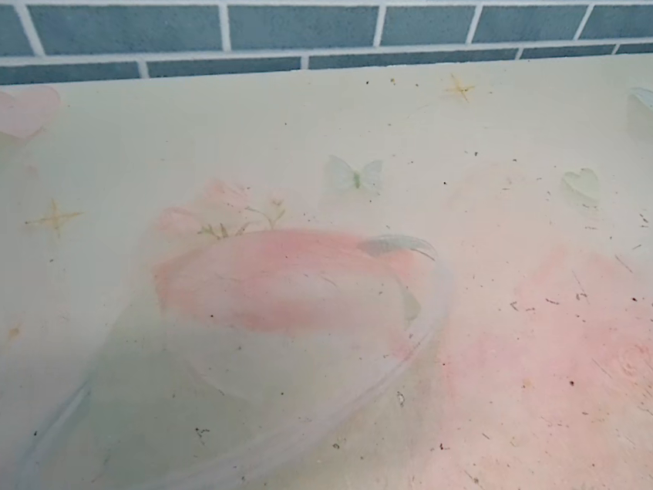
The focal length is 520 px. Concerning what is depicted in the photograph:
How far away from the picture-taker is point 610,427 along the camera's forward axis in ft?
0.975

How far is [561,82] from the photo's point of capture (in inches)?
19.84

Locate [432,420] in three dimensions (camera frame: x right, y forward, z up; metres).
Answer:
(0.064, 0.296, -0.100)

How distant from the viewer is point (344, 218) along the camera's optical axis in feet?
1.253

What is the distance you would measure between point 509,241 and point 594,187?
109 mm

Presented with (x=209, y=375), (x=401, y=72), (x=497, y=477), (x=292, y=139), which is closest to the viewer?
(x=497, y=477)

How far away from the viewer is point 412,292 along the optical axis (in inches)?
13.74

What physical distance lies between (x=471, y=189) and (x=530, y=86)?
0.506 feet

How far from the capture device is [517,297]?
0.352 m

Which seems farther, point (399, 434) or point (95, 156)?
point (95, 156)

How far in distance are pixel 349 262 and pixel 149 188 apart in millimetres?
141

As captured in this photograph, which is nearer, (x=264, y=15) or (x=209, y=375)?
(x=209, y=375)

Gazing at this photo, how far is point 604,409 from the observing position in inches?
12.00

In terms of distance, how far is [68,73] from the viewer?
448 millimetres

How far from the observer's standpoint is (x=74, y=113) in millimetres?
418

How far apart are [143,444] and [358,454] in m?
0.113

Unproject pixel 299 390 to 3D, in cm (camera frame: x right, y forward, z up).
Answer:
(-1.4, 30.4, -8.1)

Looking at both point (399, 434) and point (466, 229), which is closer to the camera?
point (399, 434)

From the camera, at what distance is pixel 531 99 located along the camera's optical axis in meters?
0.482

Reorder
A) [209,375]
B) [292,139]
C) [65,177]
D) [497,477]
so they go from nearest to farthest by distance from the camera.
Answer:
[497,477] < [209,375] < [65,177] < [292,139]

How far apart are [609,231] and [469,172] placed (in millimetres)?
124

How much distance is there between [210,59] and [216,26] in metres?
0.027

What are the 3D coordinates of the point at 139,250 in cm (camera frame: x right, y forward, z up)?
(-11.1, 35.5, -0.7)
